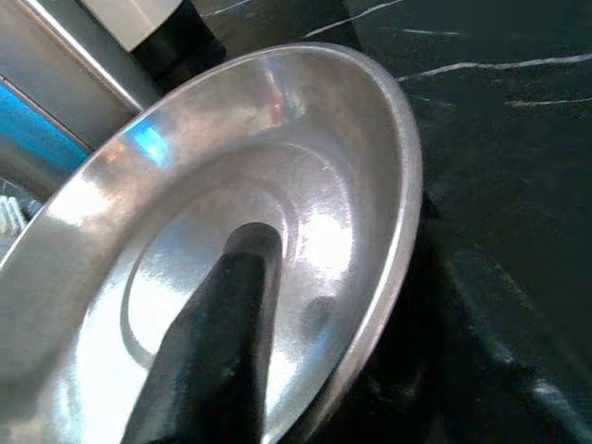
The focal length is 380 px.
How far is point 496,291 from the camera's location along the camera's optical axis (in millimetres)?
65

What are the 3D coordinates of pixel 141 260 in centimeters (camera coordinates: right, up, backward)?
(-7.9, -2.3, -18.8)

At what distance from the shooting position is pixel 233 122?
18.7 cm

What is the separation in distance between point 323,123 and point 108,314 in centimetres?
13.7

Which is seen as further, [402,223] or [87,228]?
[87,228]

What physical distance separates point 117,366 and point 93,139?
134 millimetres

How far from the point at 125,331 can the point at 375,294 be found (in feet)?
0.45

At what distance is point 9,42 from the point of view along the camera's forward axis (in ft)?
0.60

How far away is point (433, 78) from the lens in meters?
0.15

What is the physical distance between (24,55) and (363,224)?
19.4cm

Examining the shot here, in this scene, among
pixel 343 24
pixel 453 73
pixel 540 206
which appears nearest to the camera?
pixel 540 206

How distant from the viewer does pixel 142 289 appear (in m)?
0.18

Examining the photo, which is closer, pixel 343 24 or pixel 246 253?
pixel 246 253

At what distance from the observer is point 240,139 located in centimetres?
18.8

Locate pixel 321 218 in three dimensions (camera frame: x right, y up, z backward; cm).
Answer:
(1.0, -0.1, -14.0)

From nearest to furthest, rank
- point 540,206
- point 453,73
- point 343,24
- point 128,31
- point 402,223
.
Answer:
point 402,223 → point 540,206 → point 453,73 → point 343,24 → point 128,31

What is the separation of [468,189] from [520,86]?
0.05m

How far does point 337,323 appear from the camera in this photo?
0.374 feet

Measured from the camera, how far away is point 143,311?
166mm

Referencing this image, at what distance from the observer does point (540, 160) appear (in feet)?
0.37

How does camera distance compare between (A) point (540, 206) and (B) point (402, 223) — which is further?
(A) point (540, 206)

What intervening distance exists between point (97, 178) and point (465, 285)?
0.20m

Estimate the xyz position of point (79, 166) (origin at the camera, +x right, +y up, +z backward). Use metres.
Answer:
(-0.130, 0.030, -0.221)
